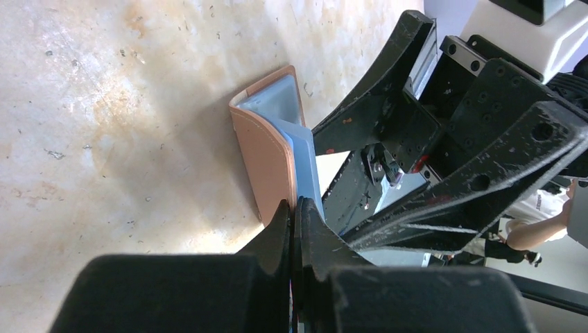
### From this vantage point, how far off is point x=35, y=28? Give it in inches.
The estimated depth of point x=35, y=28 from the camera is 4.5 inches.

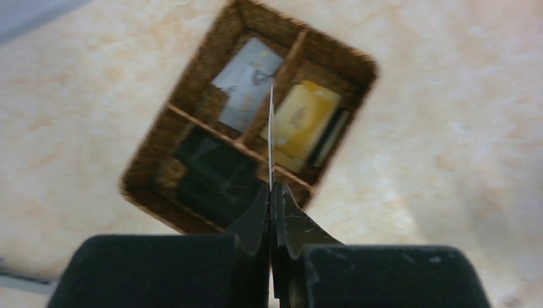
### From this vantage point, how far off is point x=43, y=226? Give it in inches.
The estimated depth of point x=43, y=226 from the camera is 14.7 inches.

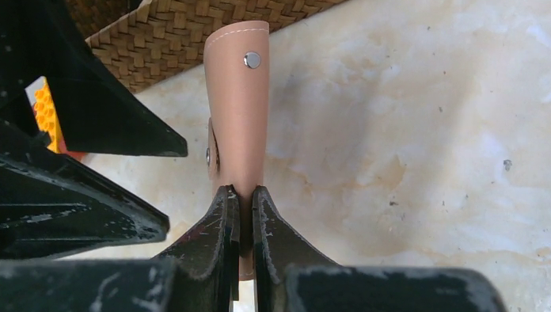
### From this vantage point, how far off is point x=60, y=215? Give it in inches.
The estimated depth of point x=60, y=215 from the camera is 5.6 inches.

